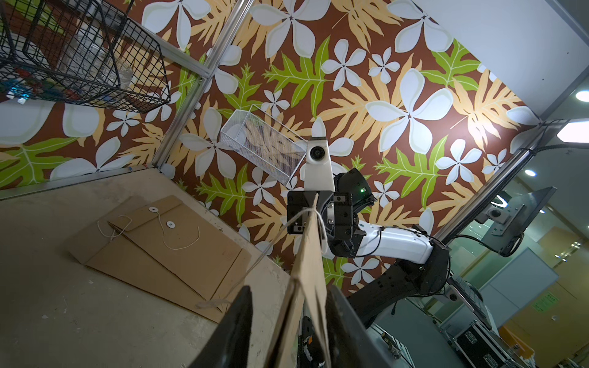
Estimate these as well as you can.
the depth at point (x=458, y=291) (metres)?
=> 0.67 metres
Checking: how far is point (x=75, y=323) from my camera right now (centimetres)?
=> 33 centimetres
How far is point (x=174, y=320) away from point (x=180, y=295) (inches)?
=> 2 inches
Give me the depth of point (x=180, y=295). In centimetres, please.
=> 46 centimetres
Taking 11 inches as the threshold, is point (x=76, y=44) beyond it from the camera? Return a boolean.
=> true
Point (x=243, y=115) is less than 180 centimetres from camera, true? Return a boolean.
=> true
